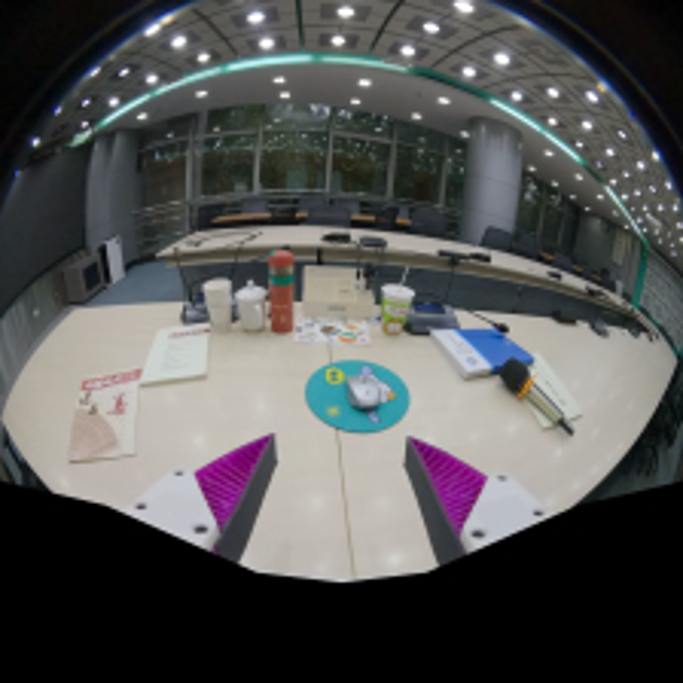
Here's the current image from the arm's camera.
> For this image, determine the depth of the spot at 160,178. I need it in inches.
138.4
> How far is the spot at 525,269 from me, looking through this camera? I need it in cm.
207.9
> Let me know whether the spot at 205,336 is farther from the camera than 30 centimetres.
Yes
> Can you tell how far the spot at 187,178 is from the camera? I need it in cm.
366.8
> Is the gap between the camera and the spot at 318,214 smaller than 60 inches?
No
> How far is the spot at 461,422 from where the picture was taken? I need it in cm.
49.4
